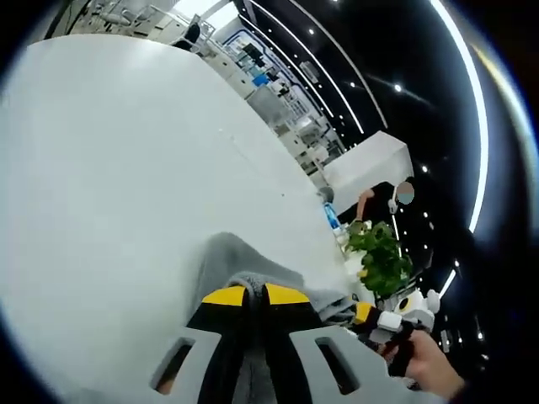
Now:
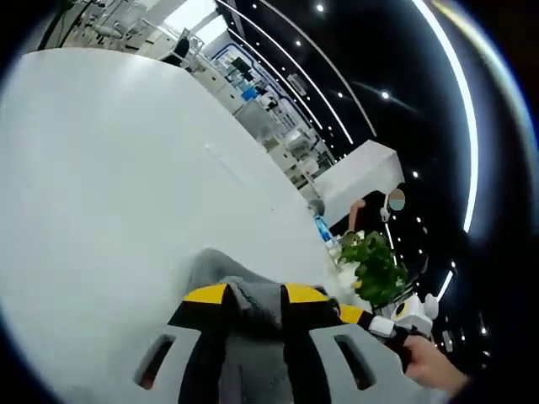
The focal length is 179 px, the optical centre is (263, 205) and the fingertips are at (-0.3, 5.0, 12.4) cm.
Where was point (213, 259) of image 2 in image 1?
[227, 244]
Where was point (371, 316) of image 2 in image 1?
[378, 310]
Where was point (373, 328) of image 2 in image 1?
[381, 323]
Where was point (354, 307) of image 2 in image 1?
[361, 302]
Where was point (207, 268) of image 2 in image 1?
[221, 253]
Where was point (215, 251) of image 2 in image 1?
[226, 233]
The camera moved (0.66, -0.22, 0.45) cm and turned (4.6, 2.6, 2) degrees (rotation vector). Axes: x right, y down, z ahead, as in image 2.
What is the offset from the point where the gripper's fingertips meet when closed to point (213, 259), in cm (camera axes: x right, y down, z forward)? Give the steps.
Same point in image 1: (227, 244)
Lens distortion: small
With the camera's turn undone = (227, 244) rotated by (-4.6, -2.6, -2) degrees = (219, 261)
Disparity in x = 219 - 213 = 6 px, too small to triangulate
Estimated depth: about 19.6 cm
Right of the camera: about -5.8 cm
Down from the camera: about 6.3 cm
From the fingertips = (right, down, depth) - fingertips = (-5.8, 6.3, 19.6) - (-0.3, 5.0, 12.4) = (-5.5, 1.3, 7.2) cm
Between the fingers? no
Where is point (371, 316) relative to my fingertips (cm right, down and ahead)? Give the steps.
Same point in image 1: (378, 310)
Lens distortion: too large to triangulate
Estimated depth: about 16.8 cm
Right of the camera: about 14.2 cm
Down from the camera: about 14.5 cm
From the fingertips = (right, down, depth) - fingertips = (14.2, 14.5, 16.8) - (-0.3, 5.0, 12.4) = (14.5, 9.5, 4.4) cm
Between the fingers? no
